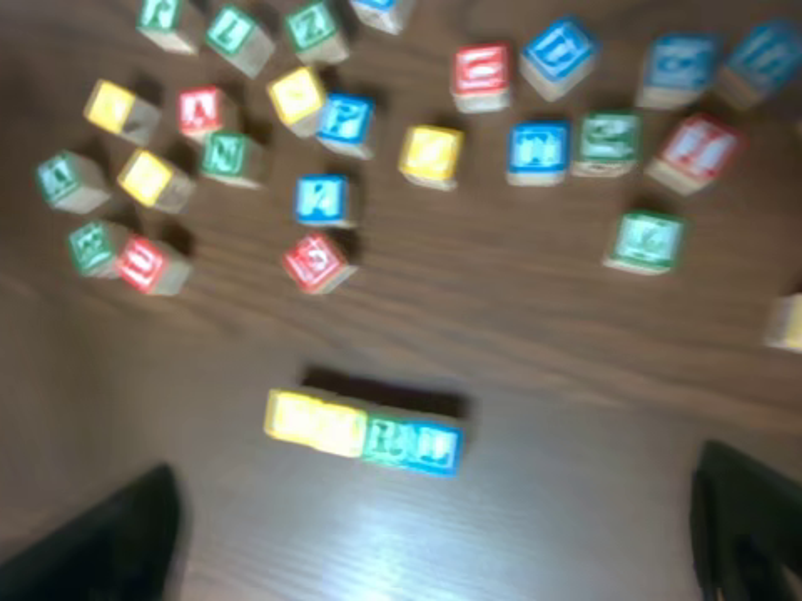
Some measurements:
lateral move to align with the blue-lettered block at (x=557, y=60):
7.8 cm to the right
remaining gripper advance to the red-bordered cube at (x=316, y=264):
25.7 cm
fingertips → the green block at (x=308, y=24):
35.0 cm
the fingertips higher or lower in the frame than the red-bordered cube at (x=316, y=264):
lower
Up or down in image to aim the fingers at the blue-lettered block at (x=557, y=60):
up
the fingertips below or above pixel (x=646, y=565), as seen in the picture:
above
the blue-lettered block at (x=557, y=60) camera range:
32.6 cm
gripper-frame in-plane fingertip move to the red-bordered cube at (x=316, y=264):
7.1 cm to the left; 5.5 cm down
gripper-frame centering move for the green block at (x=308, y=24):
7.9 cm to the left; 8.8 cm up
